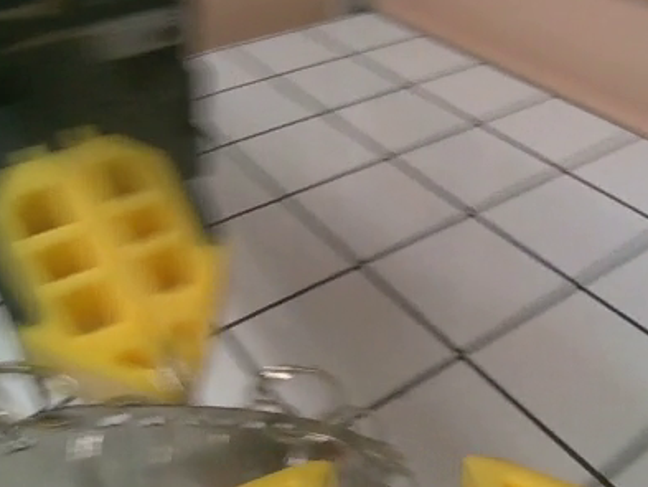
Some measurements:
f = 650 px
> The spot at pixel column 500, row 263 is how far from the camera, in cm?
The spot at pixel column 500, row 263 sits about 42.5 cm away.
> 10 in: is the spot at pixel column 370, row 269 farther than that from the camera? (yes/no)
Yes.
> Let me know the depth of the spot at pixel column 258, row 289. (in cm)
41.8 cm, roughly.
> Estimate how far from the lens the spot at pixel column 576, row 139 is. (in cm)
I'd say 55.0 cm.
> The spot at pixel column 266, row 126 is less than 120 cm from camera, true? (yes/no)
Yes.
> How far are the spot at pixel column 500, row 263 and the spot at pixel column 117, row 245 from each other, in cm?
Around 32.0 cm.
